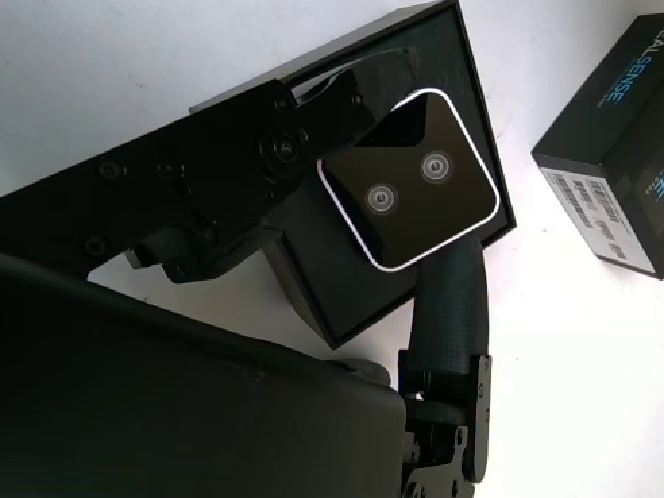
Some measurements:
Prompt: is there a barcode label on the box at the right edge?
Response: yes, on its side

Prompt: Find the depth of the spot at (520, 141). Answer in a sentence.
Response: The distance from the camera to the spot at (520, 141) is 25.3cm.

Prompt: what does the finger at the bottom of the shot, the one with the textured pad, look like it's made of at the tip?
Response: black rubber, by the look of it

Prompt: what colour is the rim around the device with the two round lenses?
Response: The rim is white.

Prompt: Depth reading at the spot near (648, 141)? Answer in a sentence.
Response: The camera is separated from the spot near (648, 141) by 23.8cm.

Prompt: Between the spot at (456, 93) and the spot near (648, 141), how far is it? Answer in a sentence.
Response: The Euclidean distance from the spot near (648, 141) to the spot at (456, 93) measures 12.0cm.

